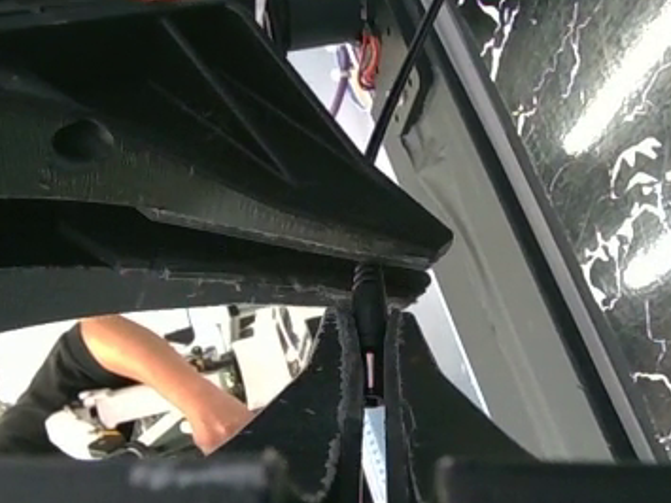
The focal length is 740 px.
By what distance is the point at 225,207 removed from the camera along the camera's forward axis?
14.3 centimetres

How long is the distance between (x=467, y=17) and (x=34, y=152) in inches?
12.00

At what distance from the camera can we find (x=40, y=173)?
0.129 meters

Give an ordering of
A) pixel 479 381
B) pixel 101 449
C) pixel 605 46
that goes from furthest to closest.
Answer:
pixel 101 449
pixel 479 381
pixel 605 46

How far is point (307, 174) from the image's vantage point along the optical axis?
0.155 metres

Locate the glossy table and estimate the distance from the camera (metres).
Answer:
(662, 69), 0.256 metres

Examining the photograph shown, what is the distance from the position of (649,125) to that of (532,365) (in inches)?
6.86

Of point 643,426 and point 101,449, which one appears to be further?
point 101,449

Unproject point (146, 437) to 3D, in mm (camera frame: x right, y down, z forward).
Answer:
(-254, 251, 1026)

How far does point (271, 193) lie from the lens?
146 mm

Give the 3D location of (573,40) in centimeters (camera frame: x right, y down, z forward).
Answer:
(10.0, -8.9, 30.2)

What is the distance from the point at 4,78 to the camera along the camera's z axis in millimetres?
128

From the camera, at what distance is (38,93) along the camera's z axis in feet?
0.410

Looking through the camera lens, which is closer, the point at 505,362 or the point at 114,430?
the point at 505,362

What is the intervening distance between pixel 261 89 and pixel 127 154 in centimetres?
4.5

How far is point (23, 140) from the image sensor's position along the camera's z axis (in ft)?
0.409

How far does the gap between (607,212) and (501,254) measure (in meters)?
0.105

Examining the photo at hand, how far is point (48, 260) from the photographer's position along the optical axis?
0.476 ft
